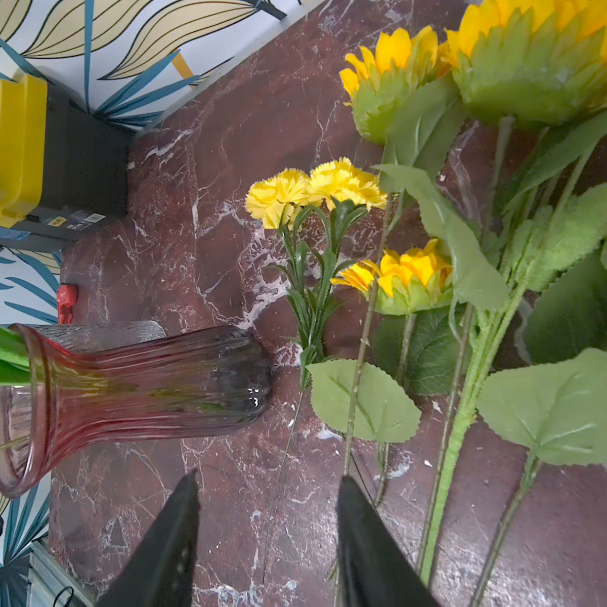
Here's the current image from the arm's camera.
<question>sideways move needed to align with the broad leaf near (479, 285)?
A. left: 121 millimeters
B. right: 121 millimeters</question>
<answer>B.</answer>
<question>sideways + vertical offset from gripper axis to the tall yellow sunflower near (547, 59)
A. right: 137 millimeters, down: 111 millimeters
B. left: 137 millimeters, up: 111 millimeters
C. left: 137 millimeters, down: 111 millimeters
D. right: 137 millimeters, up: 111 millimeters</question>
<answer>D.</answer>
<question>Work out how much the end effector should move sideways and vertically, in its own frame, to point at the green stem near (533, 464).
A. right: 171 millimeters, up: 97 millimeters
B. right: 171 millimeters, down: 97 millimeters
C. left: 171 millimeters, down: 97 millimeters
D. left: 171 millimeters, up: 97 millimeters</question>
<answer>B.</answer>
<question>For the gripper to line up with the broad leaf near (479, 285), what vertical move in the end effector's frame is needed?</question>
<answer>Up: 8 millimeters.</answer>
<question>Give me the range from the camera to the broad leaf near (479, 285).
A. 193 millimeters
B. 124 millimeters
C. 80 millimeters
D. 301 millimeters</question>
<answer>A.</answer>
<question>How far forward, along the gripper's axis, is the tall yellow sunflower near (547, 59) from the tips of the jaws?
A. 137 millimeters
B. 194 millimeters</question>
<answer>A.</answer>
